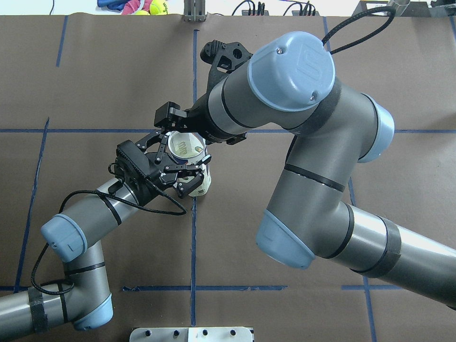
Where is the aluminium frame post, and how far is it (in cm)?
(194, 10), 99.2 cm
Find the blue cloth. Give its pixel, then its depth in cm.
(119, 5), 117.0 cm
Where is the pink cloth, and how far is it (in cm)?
(131, 7), 116.1 cm
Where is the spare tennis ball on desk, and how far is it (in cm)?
(157, 7), 111.4 cm
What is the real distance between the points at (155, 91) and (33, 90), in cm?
34.2
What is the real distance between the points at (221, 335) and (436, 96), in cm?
86.9
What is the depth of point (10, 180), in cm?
84.4
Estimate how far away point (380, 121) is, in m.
0.376
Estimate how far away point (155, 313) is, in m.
0.735
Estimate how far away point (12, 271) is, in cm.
76.3
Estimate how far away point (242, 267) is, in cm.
77.1
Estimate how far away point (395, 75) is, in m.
0.971
